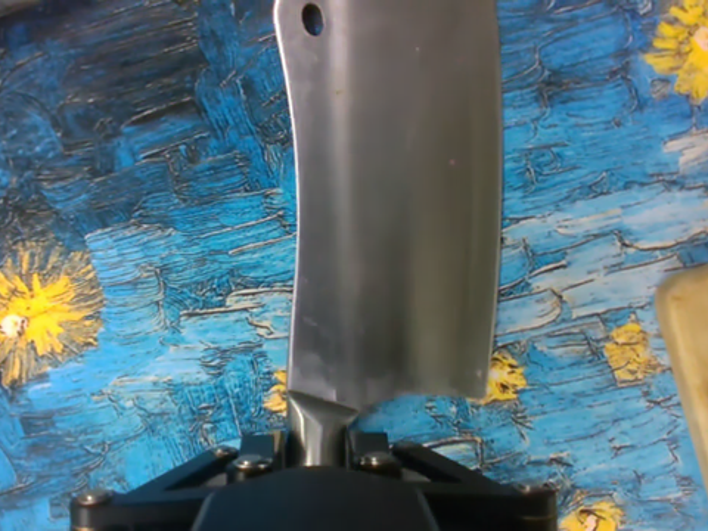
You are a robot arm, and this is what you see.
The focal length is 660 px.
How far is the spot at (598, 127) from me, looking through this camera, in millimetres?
Looks like 264 mm.

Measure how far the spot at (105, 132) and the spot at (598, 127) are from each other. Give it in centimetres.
It's about 19.4 cm.

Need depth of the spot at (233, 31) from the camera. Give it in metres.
Looks like 0.260 m.

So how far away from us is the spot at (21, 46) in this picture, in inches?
Its depth is about 10.2 in.

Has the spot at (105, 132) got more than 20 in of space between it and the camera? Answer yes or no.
No.

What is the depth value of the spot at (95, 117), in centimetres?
26.2 cm, roughly.

